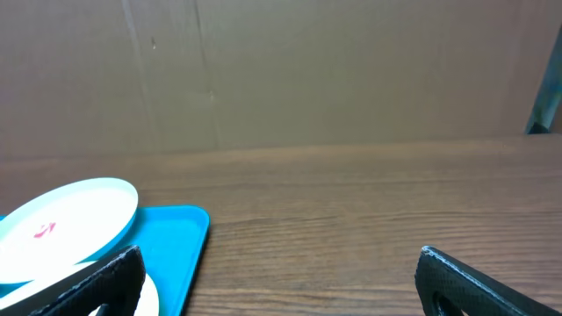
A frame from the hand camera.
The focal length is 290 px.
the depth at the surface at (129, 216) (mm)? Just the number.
381
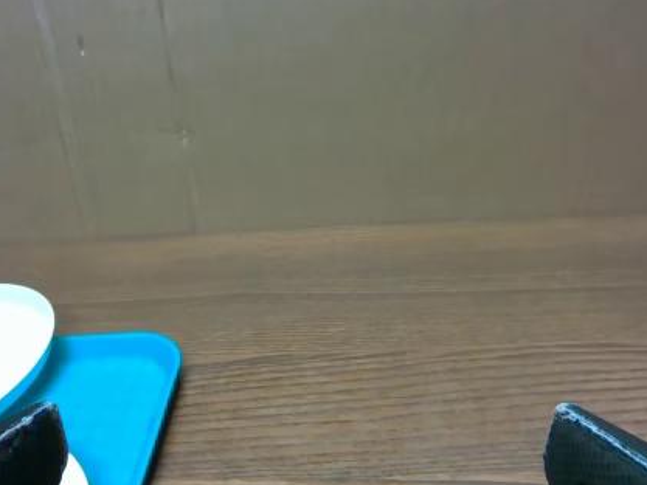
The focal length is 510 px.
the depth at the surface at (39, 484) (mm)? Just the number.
84
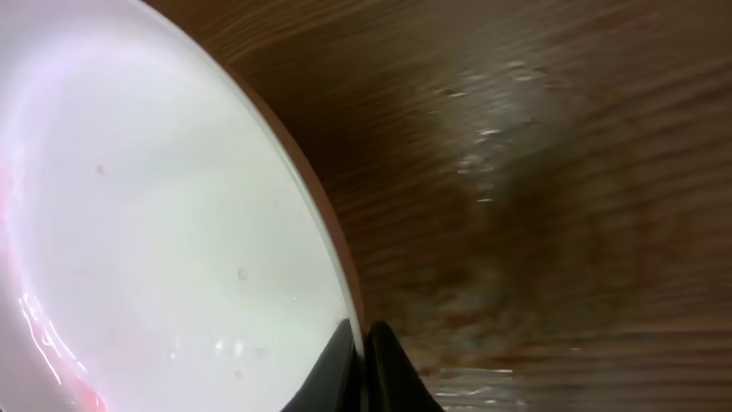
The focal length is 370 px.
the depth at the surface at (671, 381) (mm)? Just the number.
194
